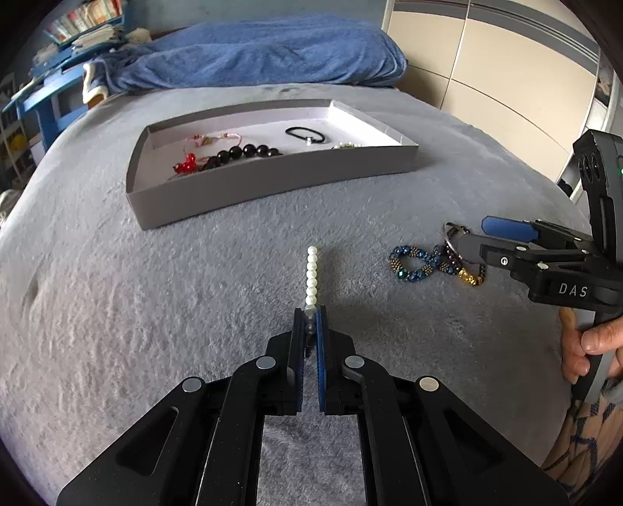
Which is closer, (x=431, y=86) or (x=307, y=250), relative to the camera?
(x=307, y=250)

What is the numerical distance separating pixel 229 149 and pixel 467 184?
0.316m

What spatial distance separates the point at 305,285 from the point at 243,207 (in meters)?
0.085

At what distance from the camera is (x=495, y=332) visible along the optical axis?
0.410 ft

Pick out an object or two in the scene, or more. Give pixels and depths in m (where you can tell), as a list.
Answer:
- grey tray (273,187): 0.186 m
- white pearl hair clip (312,278): 0.134 m
- blue bracelet (413,265)

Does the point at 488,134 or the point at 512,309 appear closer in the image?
the point at 512,309

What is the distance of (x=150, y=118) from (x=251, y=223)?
1.440ft

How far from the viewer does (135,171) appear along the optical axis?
0.160 m

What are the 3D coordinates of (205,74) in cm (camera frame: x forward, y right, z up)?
(62.8, -39.1, 67.3)

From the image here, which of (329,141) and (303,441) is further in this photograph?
(329,141)

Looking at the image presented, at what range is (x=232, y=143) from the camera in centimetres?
26.1

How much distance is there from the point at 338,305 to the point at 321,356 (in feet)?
0.176

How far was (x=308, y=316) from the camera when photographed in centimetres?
11.6

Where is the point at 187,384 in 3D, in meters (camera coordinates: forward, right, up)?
(0.060, -0.039, -0.040)

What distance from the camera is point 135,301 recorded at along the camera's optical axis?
0.377ft

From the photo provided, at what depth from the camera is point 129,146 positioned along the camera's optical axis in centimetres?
25.8

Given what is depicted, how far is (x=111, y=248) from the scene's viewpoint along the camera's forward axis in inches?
5.40

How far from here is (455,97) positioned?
105.3 cm
